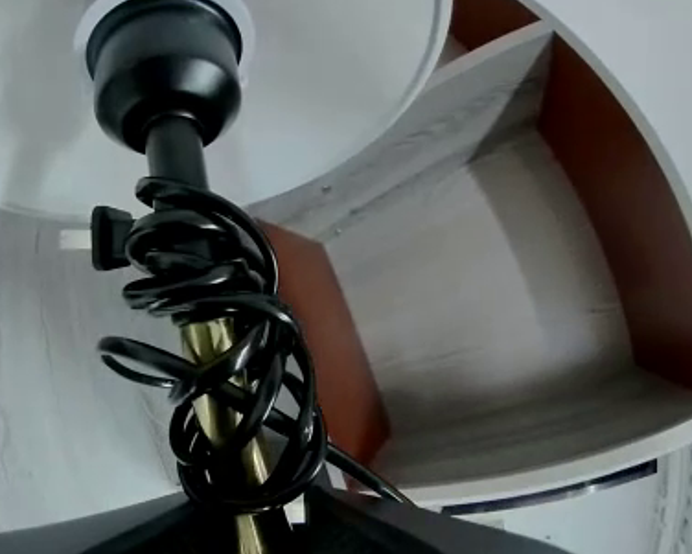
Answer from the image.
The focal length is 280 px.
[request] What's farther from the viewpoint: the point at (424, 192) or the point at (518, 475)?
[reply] point at (424, 192)
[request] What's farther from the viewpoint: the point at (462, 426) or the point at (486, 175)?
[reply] point at (486, 175)
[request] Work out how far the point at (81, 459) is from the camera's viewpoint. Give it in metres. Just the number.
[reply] 0.180
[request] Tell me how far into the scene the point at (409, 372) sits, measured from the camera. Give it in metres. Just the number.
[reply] 0.296
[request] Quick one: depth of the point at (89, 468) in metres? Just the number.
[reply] 0.181
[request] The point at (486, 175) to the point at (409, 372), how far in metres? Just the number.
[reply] 0.218
